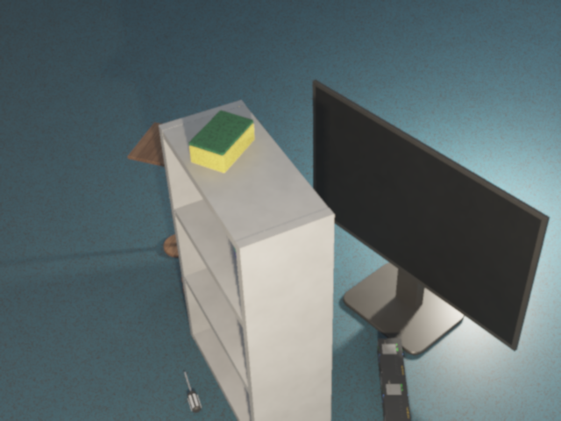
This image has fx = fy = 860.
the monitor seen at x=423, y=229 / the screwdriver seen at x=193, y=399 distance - 0.55 m
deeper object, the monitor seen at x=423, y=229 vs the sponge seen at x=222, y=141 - the monitor
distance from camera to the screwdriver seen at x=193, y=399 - 1.65 m
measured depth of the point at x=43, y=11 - 2.82 m
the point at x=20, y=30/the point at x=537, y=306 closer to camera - the point at x=537, y=306
